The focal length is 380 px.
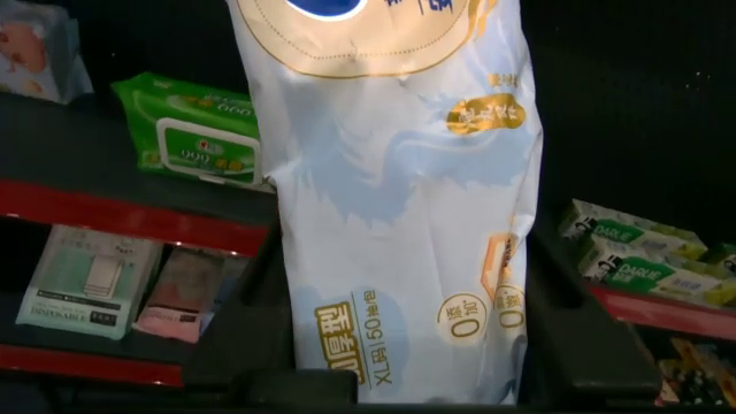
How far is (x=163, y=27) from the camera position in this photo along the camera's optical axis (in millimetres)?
501

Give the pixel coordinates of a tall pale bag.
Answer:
(391, 173)

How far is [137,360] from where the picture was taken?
693 mm

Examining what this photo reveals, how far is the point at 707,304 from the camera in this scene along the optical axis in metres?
0.533

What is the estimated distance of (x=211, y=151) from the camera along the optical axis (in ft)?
1.391

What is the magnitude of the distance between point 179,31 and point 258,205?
0.263 metres

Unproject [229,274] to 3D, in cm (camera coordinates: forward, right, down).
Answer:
(81.3, -28.2, 14.7)

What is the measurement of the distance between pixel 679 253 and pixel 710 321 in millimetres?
100

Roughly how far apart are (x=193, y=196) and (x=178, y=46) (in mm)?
223

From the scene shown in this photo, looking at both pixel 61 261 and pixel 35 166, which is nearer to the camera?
pixel 35 166

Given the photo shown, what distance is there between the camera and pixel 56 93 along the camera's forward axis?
496 mm

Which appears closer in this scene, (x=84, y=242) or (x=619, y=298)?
(x=619, y=298)

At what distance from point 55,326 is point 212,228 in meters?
0.498

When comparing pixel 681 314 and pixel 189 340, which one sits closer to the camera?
pixel 681 314

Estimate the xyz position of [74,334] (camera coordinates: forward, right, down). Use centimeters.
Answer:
(69.2, -52.1, 23.4)

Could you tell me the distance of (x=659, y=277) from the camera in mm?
505

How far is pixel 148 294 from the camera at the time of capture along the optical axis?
760 mm

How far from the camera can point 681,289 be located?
0.518 m
